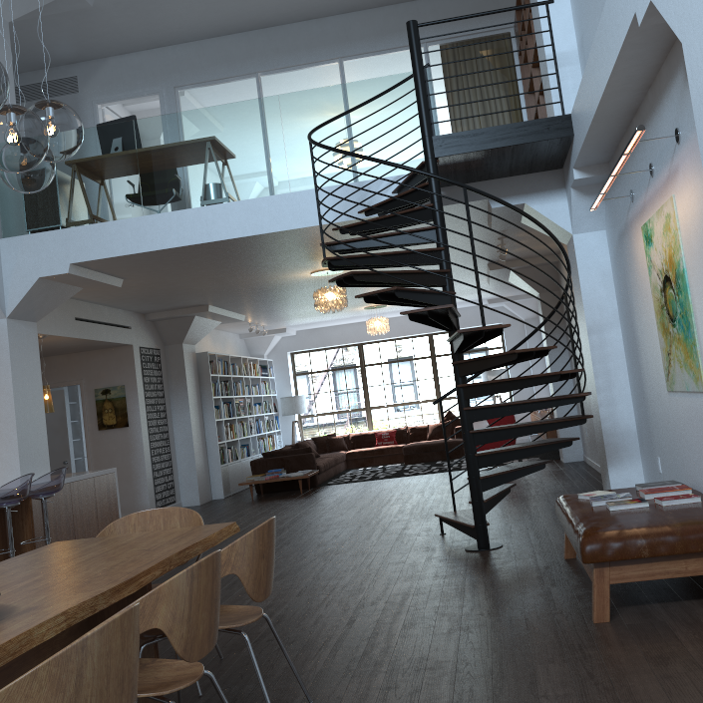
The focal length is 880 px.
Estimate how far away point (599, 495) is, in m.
5.777
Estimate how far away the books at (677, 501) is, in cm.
514.1
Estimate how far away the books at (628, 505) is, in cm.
520.2
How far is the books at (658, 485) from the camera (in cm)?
578.2
